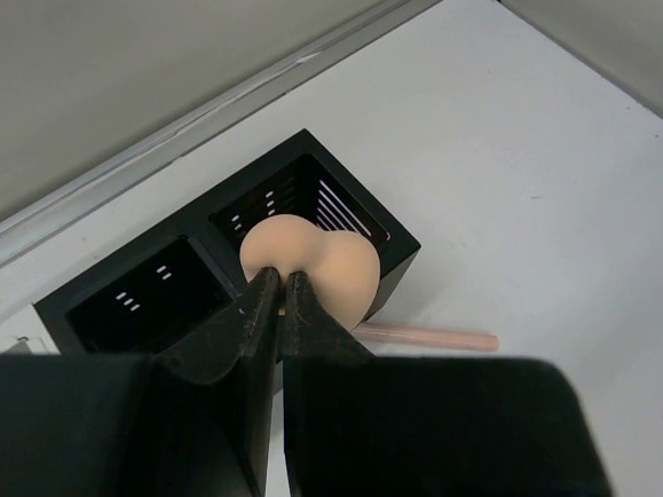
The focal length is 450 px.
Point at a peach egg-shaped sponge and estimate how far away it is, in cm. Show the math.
Pixel: (340, 261)
Opposite edges: (250, 231), (376, 292)
Size in the image = √((376 - 250)² + (292 - 231)²) = 140 px
True size ≈ 4.9 cm
Distance from the camera = focal length × true size / size in the image = 450 × 4.9 / 140 = 15.8 cm
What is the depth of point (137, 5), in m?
0.35
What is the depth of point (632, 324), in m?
0.36
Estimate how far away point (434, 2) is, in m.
0.54
